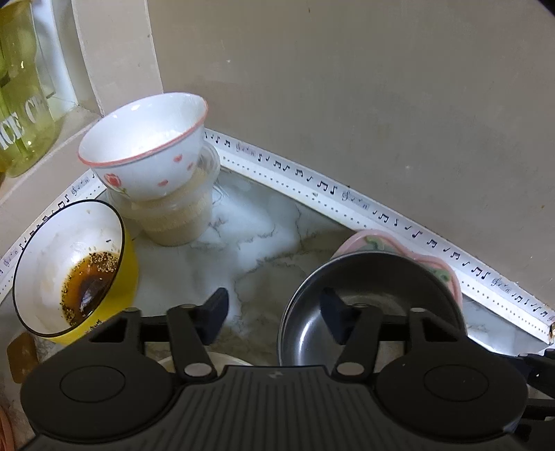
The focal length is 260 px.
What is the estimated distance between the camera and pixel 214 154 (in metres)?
0.234

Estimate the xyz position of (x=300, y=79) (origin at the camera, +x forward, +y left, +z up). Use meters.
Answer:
(0.157, -0.018, 0.104)

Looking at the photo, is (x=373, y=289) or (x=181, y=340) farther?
(x=373, y=289)

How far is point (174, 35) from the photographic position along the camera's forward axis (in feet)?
0.590

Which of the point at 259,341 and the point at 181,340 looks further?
the point at 259,341

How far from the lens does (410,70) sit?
0.110 metres

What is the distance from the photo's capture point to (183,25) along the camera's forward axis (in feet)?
0.547

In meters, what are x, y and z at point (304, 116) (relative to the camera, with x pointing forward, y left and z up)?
(0.179, -0.022, 0.084)

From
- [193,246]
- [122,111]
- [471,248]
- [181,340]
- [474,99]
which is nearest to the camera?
[181,340]

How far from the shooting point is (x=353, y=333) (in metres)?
0.078

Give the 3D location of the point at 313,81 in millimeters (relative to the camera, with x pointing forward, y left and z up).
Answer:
(153, -26, 100)

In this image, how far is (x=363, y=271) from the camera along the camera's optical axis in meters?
0.169

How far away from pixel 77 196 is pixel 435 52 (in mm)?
322

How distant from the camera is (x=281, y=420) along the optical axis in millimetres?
43

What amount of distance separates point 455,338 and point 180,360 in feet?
0.287

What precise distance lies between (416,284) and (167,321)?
0.515 ft

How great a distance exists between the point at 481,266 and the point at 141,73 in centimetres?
36.8

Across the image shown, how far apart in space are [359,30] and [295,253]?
19.8 cm

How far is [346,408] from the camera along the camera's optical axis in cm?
4.5

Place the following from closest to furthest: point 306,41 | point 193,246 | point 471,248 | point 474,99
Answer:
point 474,99
point 306,41
point 471,248
point 193,246

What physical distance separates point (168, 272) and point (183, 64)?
0.204 meters

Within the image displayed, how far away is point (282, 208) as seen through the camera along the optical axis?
0.242 m
